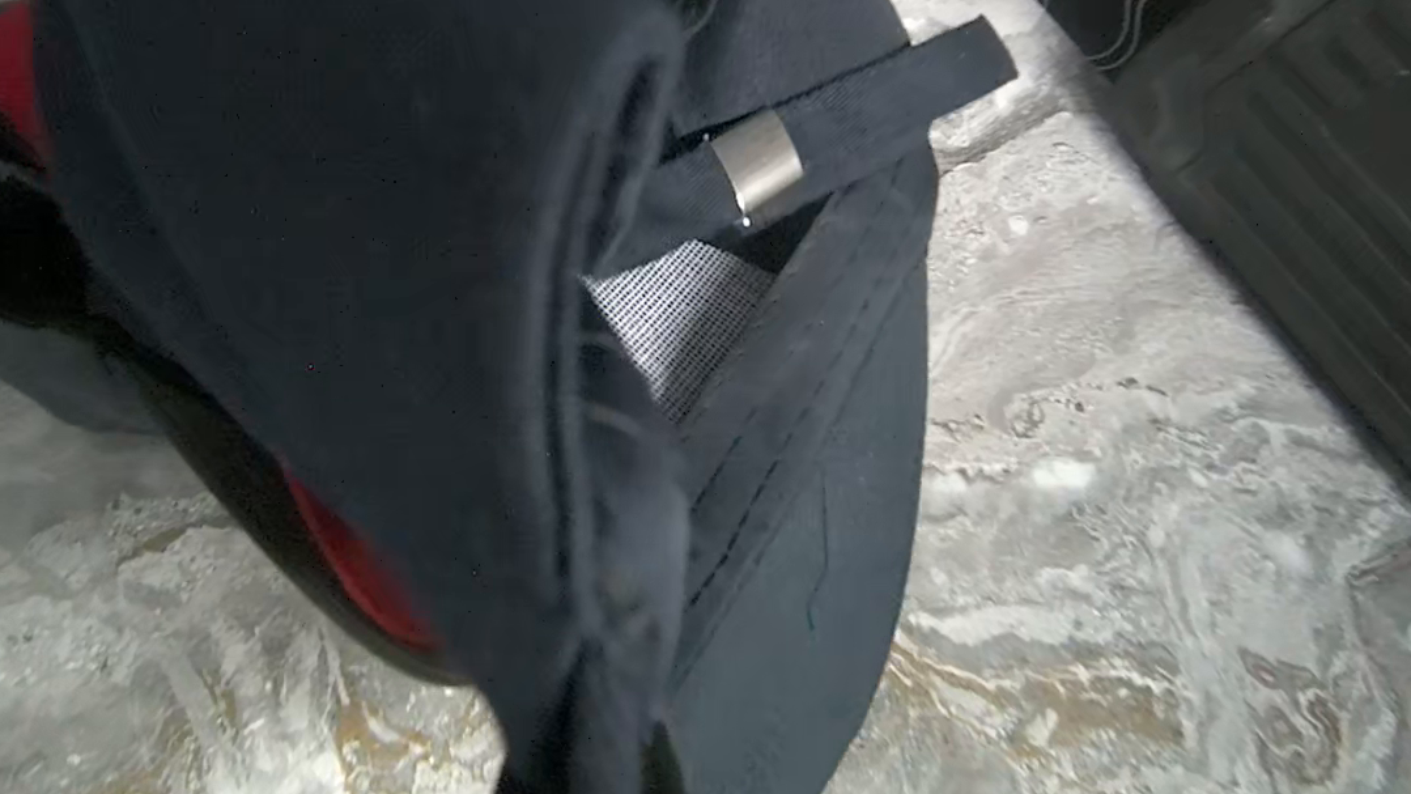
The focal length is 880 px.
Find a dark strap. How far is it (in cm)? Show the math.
Position in the image: (858, 122)
Endpoints: (774, 104), (819, 196)
Span in the image = √((819 - 774)² + (196 - 104)²) = 102 px
Actual span ≈ 2.0 cm
Depth = focal length · actual span / span in the image = 880 · 2.0 / 102 = 17.3 cm
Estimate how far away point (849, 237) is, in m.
0.185
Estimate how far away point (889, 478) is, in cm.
18.5
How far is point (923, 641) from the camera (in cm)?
31.9
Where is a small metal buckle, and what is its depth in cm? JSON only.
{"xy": [753, 149], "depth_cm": 17.8}
